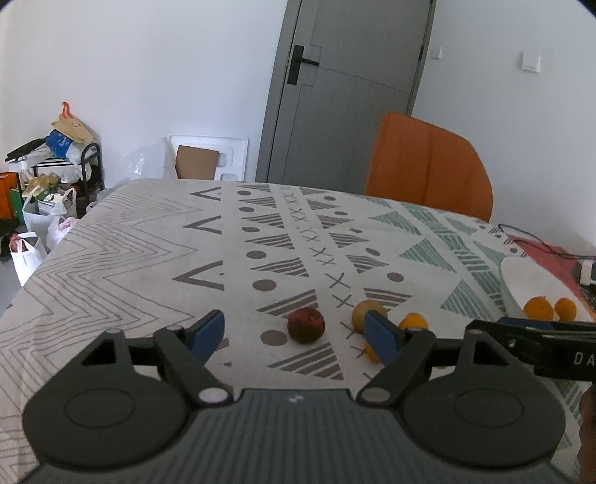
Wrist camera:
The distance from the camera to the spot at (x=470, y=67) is 956 mm.
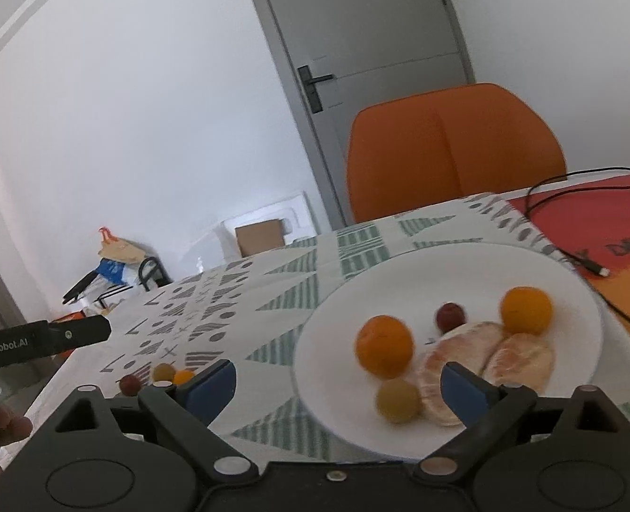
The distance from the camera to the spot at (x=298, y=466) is 55 mm.
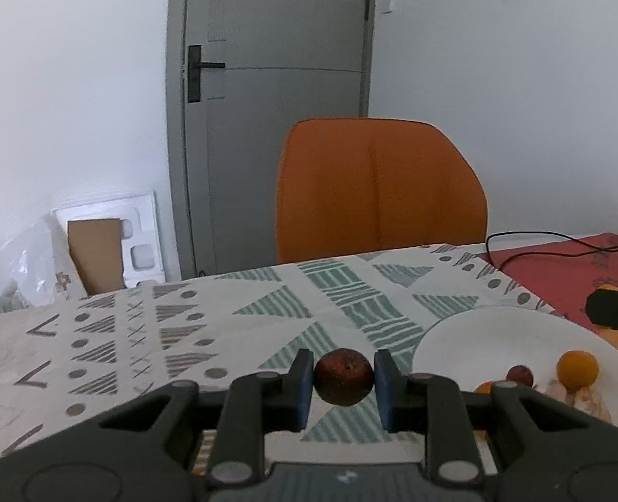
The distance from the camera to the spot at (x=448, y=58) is 1136 mm.
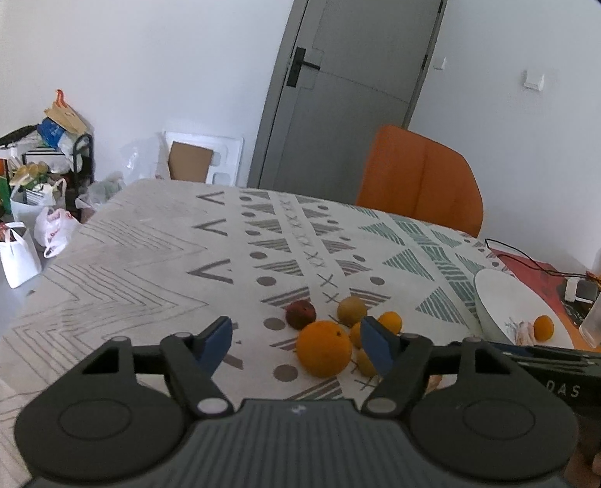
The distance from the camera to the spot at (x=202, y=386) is 64 mm.
